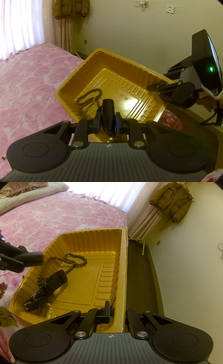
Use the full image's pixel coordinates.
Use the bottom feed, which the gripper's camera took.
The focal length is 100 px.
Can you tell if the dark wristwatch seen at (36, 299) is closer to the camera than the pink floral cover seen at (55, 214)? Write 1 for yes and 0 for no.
1
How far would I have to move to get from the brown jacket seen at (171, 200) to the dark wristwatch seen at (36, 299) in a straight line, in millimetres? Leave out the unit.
1850
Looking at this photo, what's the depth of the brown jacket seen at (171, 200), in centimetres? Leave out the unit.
104.8
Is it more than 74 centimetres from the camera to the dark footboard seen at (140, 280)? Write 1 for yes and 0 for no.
1
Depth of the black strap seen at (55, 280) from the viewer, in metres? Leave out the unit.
0.173
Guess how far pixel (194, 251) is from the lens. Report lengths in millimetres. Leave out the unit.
871
